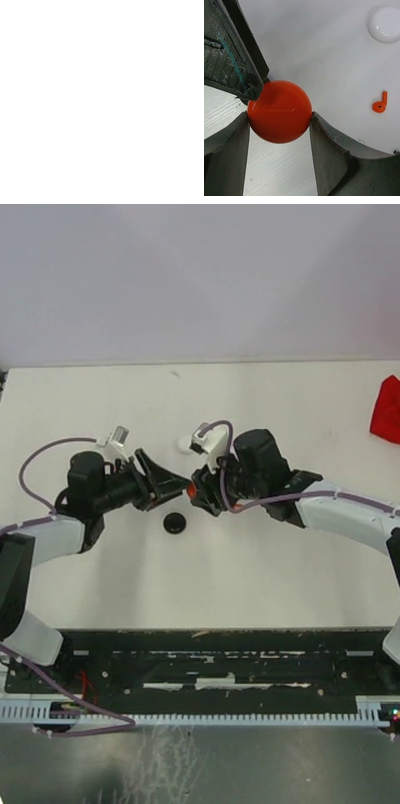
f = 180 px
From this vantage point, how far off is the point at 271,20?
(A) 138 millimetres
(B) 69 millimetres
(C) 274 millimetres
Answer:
C
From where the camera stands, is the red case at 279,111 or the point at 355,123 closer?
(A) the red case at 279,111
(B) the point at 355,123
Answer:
A
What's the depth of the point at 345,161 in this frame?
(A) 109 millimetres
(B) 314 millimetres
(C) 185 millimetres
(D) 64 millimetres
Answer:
D
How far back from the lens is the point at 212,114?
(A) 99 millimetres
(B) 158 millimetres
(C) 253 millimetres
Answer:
C
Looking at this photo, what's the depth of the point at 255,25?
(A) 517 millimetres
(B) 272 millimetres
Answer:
B
